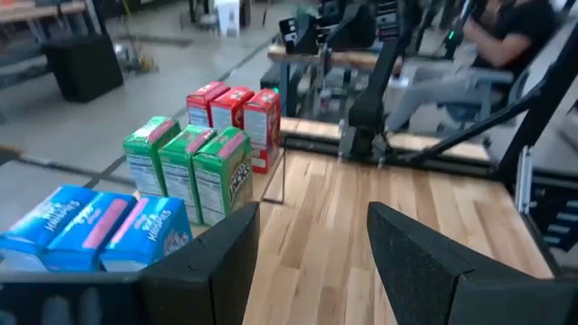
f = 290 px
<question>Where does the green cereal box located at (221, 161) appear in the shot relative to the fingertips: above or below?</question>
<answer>Above</answer>
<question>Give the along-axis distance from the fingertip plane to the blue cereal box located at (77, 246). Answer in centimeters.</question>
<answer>About 9.2cm</answer>
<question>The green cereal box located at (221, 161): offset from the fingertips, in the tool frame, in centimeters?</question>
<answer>8.9cm left; 5.4cm down; 21.7cm forward</answer>
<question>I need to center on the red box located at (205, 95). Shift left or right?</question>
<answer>Left</answer>
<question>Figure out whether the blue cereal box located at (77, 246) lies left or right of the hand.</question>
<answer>Left</answer>
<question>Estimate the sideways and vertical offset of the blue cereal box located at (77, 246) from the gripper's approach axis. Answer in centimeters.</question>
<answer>17.6cm left; 8.1cm down</answer>
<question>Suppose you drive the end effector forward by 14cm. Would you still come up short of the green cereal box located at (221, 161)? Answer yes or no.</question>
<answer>Yes</answer>
